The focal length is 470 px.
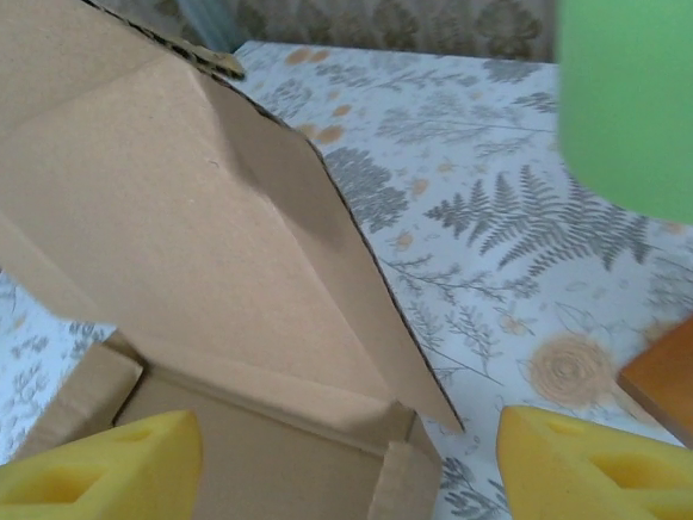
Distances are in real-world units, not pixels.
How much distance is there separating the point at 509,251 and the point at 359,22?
0.388 meters

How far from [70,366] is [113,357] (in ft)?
0.359

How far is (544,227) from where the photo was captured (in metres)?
0.332

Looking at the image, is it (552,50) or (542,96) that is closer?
(542,96)

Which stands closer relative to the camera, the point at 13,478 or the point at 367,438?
the point at 13,478

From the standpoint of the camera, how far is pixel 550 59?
44.5 centimetres

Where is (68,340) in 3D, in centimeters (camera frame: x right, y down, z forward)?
(-27.5, 8.0, 45.6)

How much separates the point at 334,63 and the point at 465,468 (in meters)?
0.491

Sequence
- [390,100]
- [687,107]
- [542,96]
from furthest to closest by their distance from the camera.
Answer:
[390,100] > [542,96] > [687,107]

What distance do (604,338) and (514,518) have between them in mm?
221

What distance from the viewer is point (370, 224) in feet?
1.299

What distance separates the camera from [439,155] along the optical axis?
1.357ft

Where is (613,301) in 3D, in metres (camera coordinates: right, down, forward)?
(0.163, 0.025, 0.283)

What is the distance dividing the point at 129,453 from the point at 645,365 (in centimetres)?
25.4

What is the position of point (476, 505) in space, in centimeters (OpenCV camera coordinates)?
(6.9, 13.0, 24.8)

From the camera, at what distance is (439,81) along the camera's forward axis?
1.570 feet

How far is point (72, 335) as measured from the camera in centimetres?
45.9

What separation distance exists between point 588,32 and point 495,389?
0.715ft

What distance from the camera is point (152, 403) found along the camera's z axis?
35.2 centimetres

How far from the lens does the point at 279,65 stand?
636mm

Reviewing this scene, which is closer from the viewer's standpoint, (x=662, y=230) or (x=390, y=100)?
(x=662, y=230)

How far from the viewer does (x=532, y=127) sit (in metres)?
0.393

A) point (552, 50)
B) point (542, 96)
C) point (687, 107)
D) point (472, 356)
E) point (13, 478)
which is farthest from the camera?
point (552, 50)
